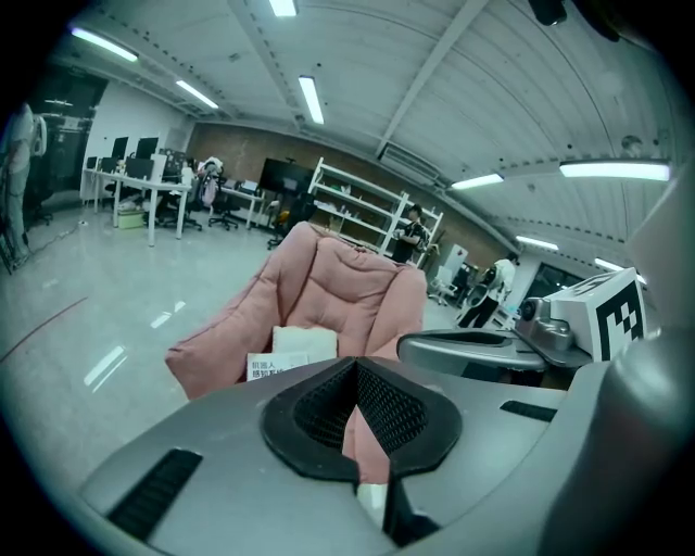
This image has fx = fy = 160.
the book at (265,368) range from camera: 41 cm
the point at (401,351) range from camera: 12 cm
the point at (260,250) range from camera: 254 cm
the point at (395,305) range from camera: 62 cm
